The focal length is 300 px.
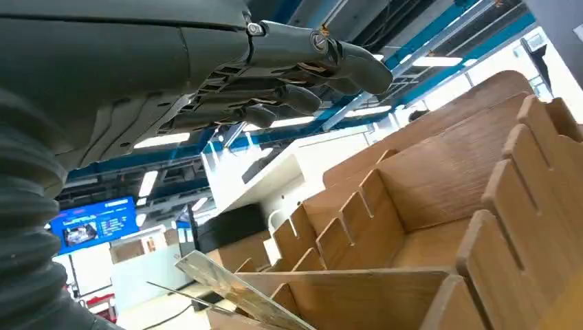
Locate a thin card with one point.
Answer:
(234,291)

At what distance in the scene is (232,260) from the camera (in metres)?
1.09

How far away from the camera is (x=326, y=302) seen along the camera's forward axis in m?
0.13

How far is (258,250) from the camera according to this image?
115.3cm
